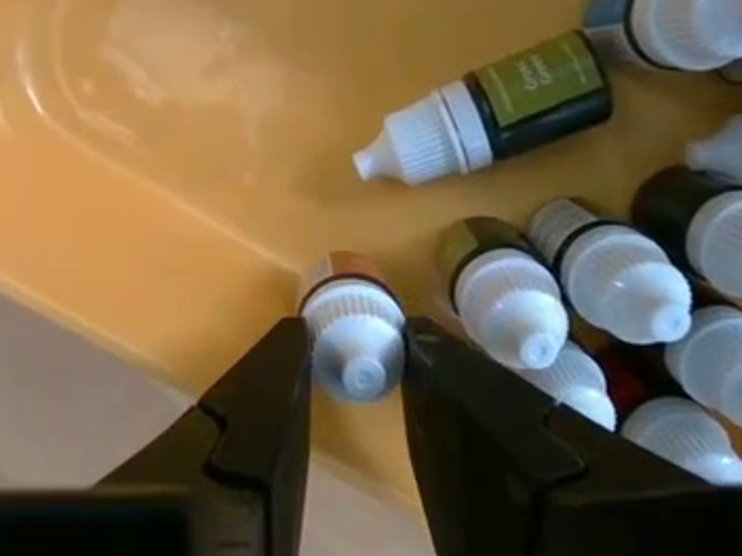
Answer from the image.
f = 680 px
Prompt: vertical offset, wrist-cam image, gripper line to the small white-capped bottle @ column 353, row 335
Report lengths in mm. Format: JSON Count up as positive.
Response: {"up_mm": 5}

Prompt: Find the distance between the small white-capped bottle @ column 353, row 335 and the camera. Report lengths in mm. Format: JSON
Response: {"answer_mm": 102}

